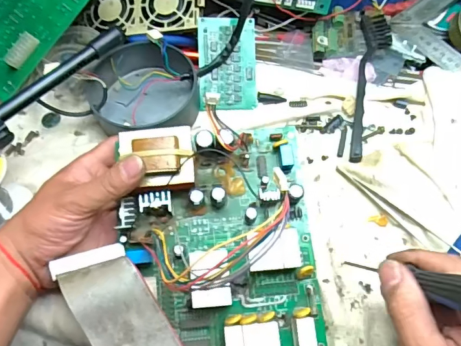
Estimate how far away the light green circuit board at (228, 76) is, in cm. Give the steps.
Edges: (225, 17), (228, 109)
Physical size across the line of sight ≈ 9.6 cm
Size in pixels = √((228 - 225)² + (109 - 17)²) = 92 px
Focal length ≈ 430 px
Distance from the camera = focal length × physical size / size in pixels = 430 × 9.6 / 92 = 44.9 cm
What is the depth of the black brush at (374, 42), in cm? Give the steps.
Edges: (372, 15), (361, 160)
Physical size across the line of sight ≈ 15.1 cm
Size in pixels = √((372 - 361)² + (160 - 15)²) = 145 px
Distance from the camera = focal length × physical size / size in pixels = 430 × 15.1 / 145 = 44.8 cm
